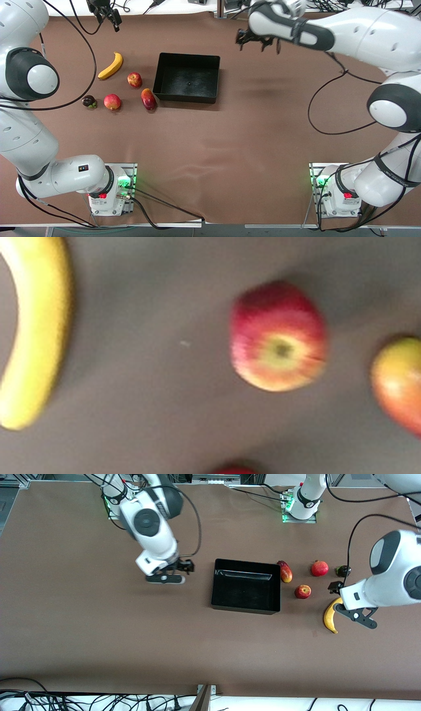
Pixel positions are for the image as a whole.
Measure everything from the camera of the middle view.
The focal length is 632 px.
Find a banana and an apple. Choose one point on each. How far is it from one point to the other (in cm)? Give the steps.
Banana: pixel (29, 300), depth ≈ 42.9 cm
Apple: pixel (278, 340), depth ≈ 40.9 cm
Offset in the image plane ≈ 16.8 cm
Depth offset = 42.9 - 40.9 = 2.0 cm
Straight-line distance = sqrt(offset in the image plane^2 + depth offset^2) = sqrt(16.8^2 + 2.0^2) = 16.9 cm
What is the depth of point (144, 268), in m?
0.452
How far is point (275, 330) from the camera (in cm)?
40.8
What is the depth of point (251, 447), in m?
0.507
